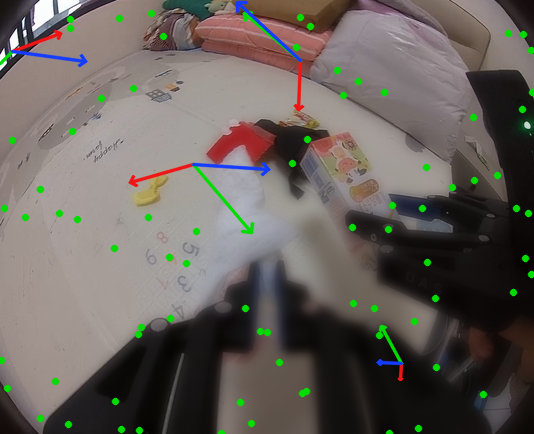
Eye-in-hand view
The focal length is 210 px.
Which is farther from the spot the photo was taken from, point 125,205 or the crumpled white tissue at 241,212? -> point 125,205
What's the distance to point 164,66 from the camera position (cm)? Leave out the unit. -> 59.9
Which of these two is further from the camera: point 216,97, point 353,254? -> point 216,97
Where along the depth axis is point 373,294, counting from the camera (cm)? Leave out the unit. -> 25.9
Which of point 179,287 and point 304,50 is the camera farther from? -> point 304,50
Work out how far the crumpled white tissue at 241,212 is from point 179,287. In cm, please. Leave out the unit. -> 18.7
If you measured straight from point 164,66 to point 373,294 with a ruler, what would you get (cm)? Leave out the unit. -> 97.3
